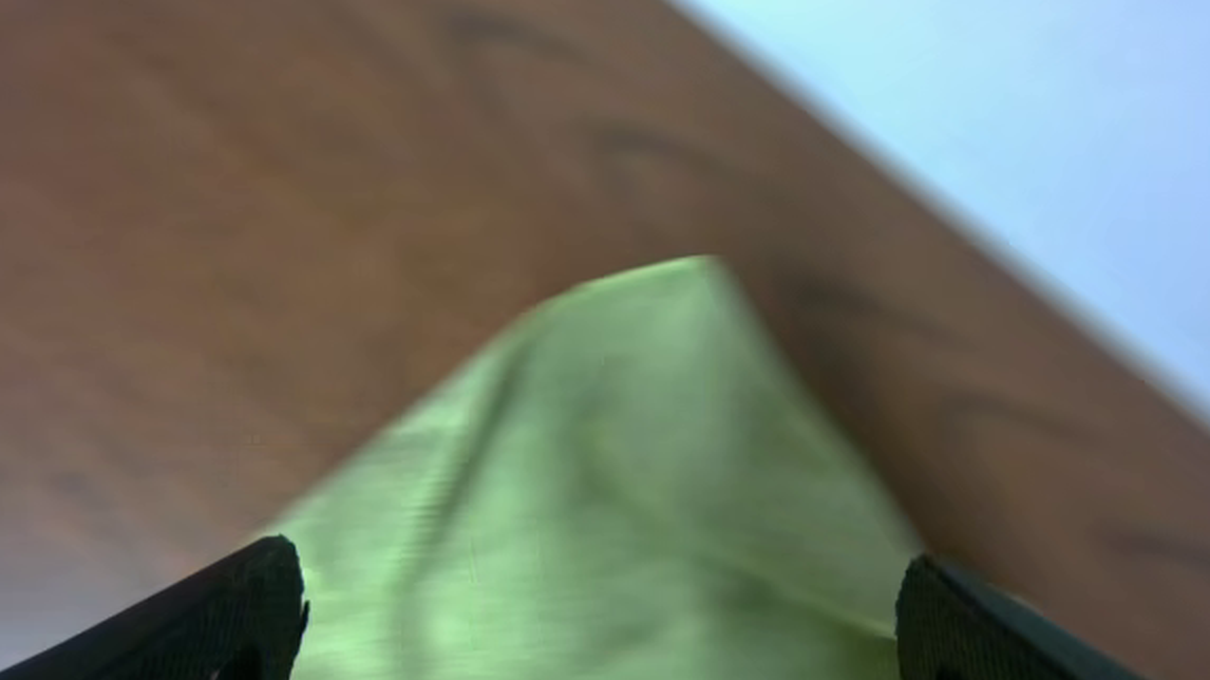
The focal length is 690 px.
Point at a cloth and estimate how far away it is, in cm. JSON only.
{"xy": [607, 548], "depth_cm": 25.7}
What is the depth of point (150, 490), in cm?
22.1
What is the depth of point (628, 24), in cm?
34.0
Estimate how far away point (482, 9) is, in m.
0.319
